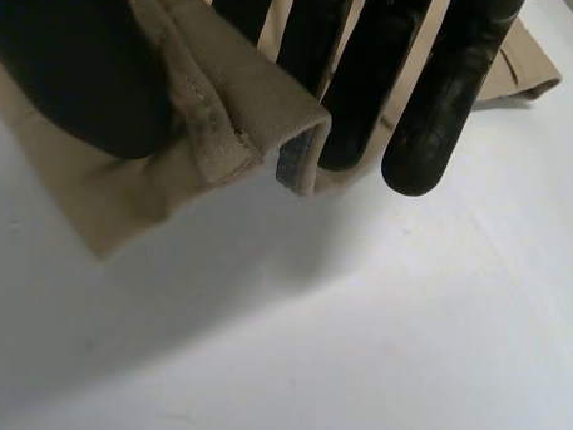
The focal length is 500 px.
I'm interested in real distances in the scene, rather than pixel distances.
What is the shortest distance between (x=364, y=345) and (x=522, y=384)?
0.078 metres

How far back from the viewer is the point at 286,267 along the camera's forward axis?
5.87 inches

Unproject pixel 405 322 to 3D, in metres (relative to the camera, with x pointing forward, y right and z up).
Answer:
(0.168, 0.039, -0.035)

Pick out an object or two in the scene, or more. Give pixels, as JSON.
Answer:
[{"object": "shorts", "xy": [222, 87]}]

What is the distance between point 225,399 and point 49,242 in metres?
0.055

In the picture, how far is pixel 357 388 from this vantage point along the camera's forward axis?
5.67 inches

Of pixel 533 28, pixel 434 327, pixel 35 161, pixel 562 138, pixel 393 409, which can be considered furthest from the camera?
pixel 533 28

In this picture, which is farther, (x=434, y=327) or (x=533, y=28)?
(x=533, y=28)

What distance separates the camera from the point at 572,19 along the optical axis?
613mm

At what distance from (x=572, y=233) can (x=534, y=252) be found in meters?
0.054

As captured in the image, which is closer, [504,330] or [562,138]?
[504,330]

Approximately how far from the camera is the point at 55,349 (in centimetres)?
10.2

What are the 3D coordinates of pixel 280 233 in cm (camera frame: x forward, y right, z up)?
(15.4, -0.2, -0.6)

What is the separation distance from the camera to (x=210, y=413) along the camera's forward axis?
0.115m

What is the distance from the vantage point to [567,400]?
0.203 meters

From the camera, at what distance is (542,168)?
303mm

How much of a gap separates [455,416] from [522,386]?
0.044 m

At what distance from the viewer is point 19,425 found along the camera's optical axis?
3.65 inches
